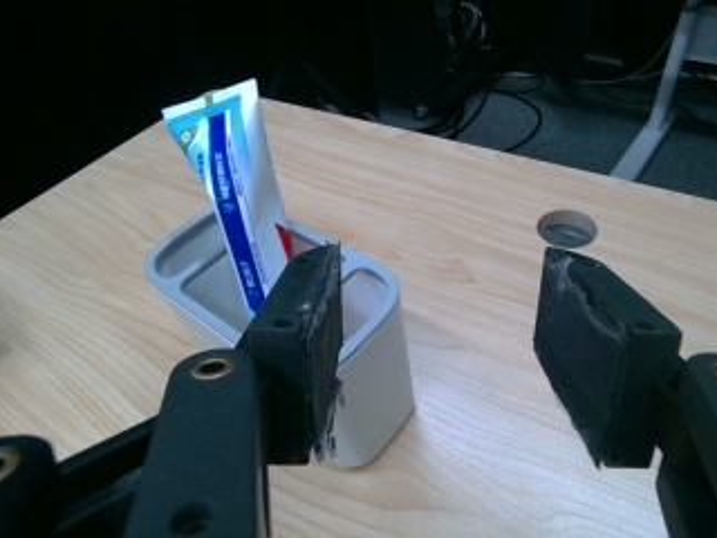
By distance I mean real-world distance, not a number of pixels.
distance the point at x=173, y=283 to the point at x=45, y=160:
71 centimetres
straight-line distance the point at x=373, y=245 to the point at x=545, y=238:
15 centimetres
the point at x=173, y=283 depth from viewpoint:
27 centimetres
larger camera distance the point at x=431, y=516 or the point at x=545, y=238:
the point at x=545, y=238
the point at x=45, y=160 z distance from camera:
83 centimetres
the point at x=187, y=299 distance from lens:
26 centimetres
